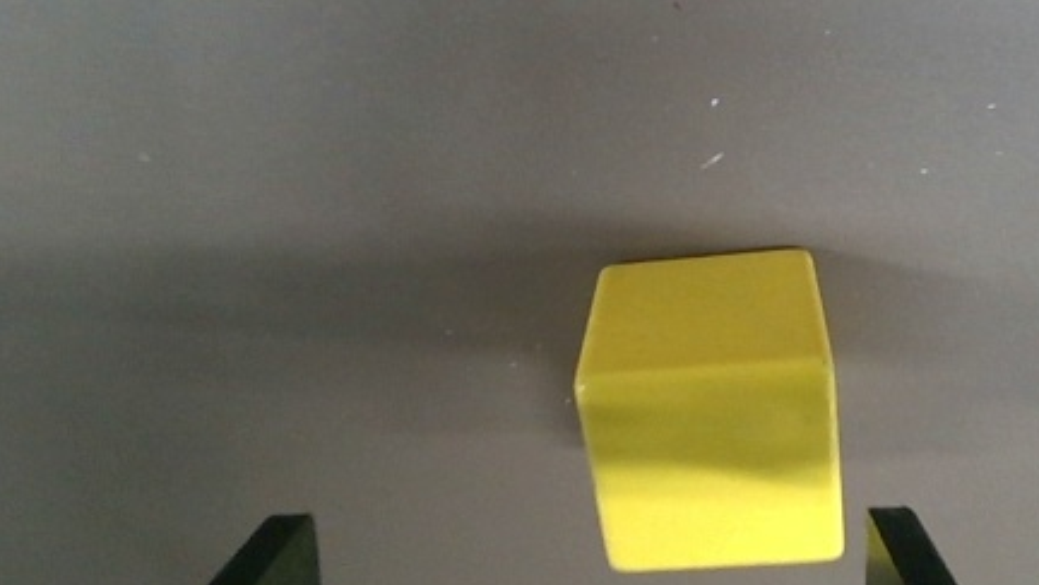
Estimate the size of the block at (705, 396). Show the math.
True span ≈ 6.5 cm
Opposite edges: (695, 259), (718, 566)
Span in pixels = sqrt((718 - 695)^2 + (566 - 259)^2) = 308 px
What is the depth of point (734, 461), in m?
0.179
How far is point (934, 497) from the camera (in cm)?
24.3
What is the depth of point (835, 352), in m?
0.227
